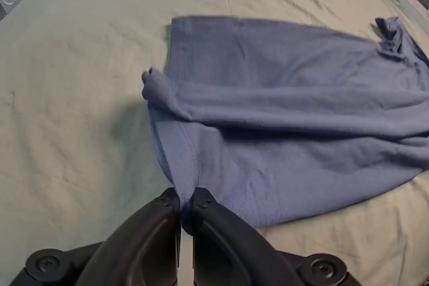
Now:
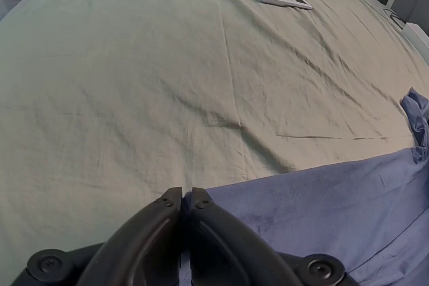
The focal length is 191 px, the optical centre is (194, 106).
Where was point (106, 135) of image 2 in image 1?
[129, 45]
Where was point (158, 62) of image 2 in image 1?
[172, 4]
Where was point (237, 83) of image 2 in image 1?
[234, 14]
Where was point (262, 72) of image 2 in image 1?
[254, 9]
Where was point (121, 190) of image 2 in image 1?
[138, 76]
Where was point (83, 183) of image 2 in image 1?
[106, 76]
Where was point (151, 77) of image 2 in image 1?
[166, 12]
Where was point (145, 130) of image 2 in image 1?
[160, 40]
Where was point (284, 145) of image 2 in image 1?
[272, 50]
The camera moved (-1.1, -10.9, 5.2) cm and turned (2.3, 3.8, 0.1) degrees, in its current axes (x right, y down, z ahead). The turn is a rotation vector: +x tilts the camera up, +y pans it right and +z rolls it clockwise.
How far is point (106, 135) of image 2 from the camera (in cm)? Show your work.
In image 1: (129, 45)
Lens distortion: too large to triangulate
Depth: about 20.0 cm
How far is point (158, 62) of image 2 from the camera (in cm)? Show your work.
In image 1: (172, 4)
Lens distortion: too large to triangulate
Depth: about 26.7 cm
